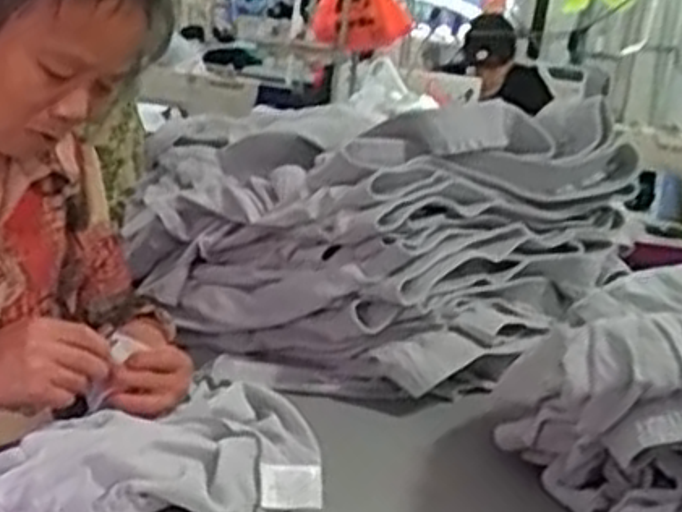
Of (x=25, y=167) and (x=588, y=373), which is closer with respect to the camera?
(x=588, y=373)

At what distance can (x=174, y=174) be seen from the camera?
56.41 inches

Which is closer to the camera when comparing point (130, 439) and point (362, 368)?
point (130, 439)

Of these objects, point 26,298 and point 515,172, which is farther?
point 515,172

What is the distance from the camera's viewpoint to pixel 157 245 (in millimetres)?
1279

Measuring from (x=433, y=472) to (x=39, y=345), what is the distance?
0.396 metres

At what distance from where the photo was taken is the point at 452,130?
4.295 feet

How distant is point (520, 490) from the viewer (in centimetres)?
103.0

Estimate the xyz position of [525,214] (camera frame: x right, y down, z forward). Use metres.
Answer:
(0.210, -0.046, 1.277)

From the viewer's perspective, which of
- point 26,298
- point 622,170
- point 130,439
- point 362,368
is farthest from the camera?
point 622,170

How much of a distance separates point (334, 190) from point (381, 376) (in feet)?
0.678

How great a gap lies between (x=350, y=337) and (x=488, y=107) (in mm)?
339

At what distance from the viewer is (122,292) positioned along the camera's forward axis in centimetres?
115.7

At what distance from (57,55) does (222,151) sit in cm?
51.9

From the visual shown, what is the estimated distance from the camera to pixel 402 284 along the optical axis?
1.127m

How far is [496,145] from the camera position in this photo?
1264 mm

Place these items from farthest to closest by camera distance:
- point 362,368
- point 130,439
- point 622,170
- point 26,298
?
point 622,170 → point 362,368 → point 26,298 → point 130,439

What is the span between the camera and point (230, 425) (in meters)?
0.896

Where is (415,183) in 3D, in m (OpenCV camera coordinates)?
(0.081, -0.079, 1.222)

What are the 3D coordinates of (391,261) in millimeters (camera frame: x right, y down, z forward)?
(51, 6, 1139)

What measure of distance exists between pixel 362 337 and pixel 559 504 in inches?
11.17

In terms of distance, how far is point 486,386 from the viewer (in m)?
1.229

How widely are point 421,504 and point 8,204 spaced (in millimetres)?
485
